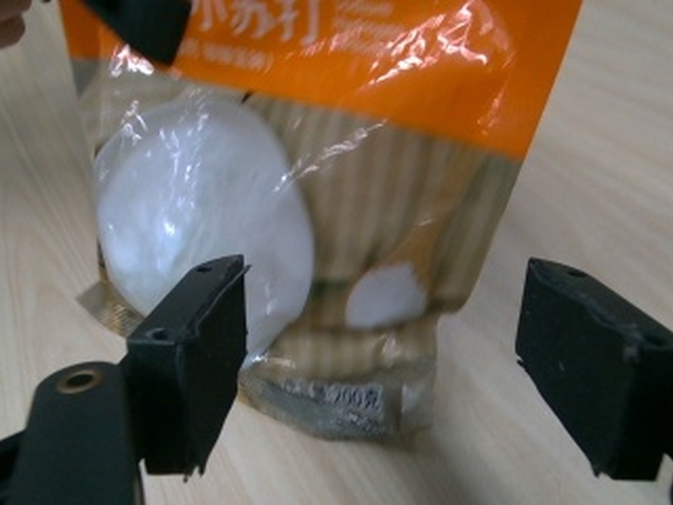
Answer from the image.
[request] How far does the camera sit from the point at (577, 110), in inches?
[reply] 8.5 in
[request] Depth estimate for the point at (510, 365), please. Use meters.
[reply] 0.157 m
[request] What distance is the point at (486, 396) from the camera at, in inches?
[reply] 6.0 in
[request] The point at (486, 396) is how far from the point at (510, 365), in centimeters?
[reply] 1.4 cm
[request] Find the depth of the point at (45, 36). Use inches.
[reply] 13.0 in
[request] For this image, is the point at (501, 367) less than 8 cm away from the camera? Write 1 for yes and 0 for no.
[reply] 0
